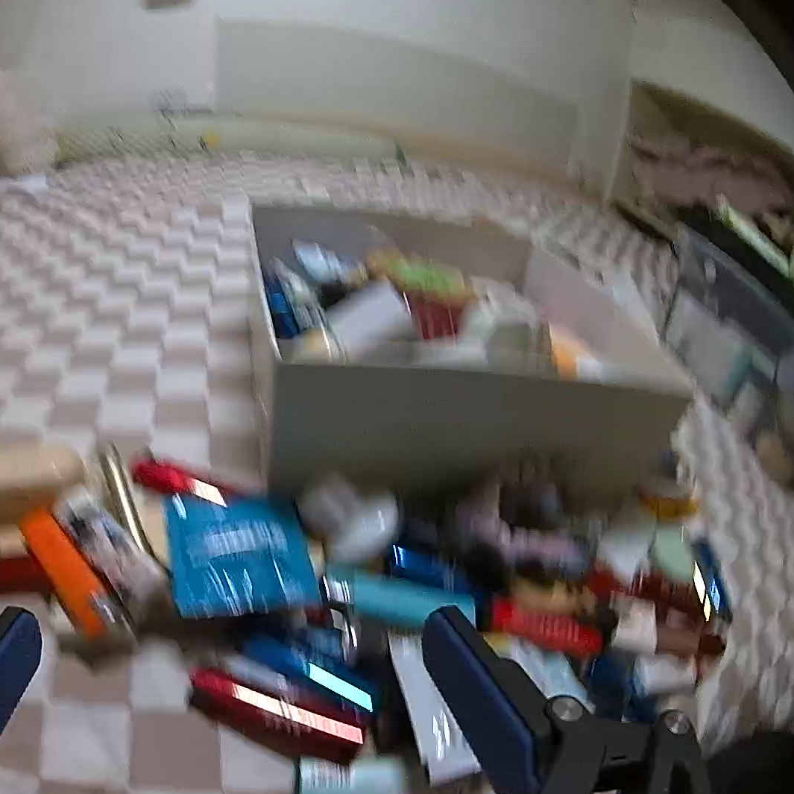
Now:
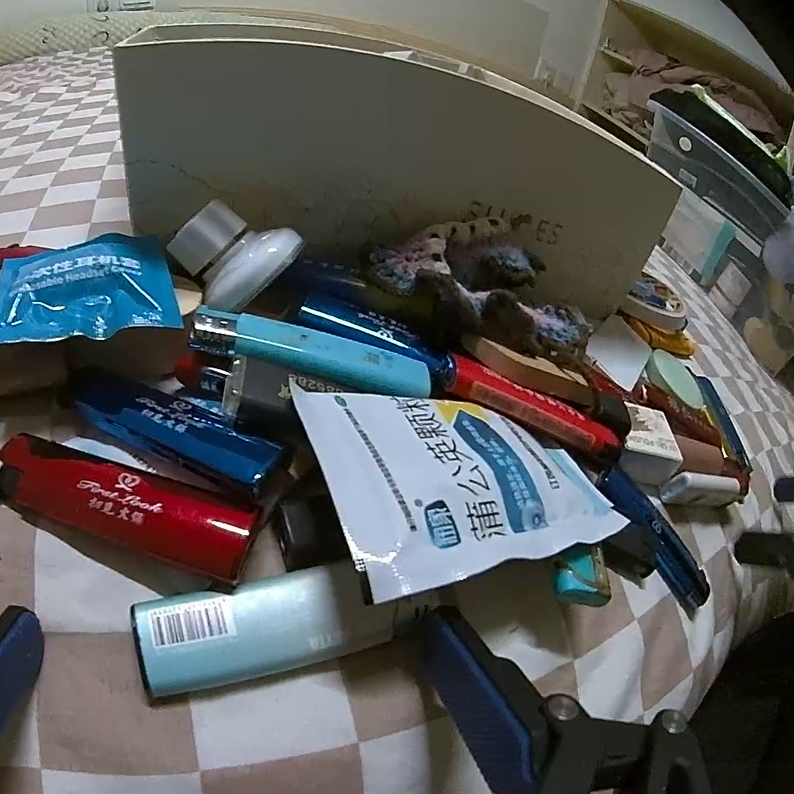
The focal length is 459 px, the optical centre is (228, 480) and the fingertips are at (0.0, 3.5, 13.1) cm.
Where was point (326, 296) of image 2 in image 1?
[412, 546]
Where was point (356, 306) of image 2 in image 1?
[432, 553]
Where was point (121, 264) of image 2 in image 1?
[274, 541]
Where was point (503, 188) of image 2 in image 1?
[549, 439]
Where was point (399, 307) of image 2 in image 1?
[461, 556]
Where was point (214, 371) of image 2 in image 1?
[334, 614]
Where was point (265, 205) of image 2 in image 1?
[371, 468]
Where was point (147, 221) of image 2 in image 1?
[279, 478]
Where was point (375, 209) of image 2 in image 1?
[450, 465]
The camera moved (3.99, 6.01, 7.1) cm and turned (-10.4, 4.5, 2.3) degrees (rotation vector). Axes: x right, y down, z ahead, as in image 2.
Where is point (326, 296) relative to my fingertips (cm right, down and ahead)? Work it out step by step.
Same point in image 1: (412, 546)
Lens distortion: too large to triangulate
Estimated depth ≈ 16.4 cm
Right of the camera ≈ 3.8 cm
Down from the camera ≈ -7.1 cm
Offset = (right, down, depth) − fingertips = (3.8, -7.1, 16.4) − (0.0, 3.5, 13.1) = (3.8, -10.6, 3.3) cm
Is that point where the fingertips would close? no
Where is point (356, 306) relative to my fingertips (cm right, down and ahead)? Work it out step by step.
Same point in image 1: (432, 553)
Lens distortion: too large to triangulate
Estimated depth ≈ 16.2 cm
Right of the camera ≈ 4.9 cm
Down from the camera ≈ -6.7 cm
Offset = (right, down, depth) − fingertips = (4.9, -6.7, 16.2) − (0.0, 3.5, 13.1) = (4.9, -10.2, 3.1) cm
Is that point where the fingertips would close? no
